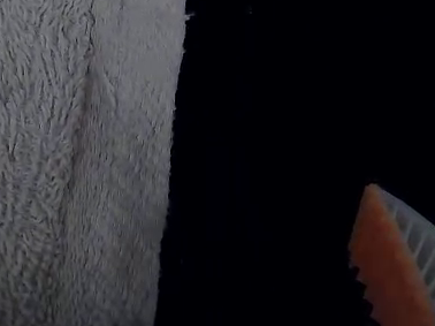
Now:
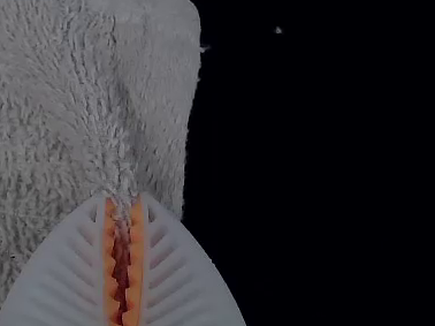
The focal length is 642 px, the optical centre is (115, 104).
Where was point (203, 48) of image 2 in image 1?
moved
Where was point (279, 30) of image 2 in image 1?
out of view
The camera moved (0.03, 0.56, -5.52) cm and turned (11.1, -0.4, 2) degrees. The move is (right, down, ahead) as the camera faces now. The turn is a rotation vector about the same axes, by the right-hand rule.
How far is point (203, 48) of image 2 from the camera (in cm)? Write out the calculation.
In image 1: it moved, so can't triangulate
Estimated depth: about 18.4 cm
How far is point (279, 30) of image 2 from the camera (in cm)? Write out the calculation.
In image 1: out of view, so can't triangulate
Estimated depth: about 20.4 cm
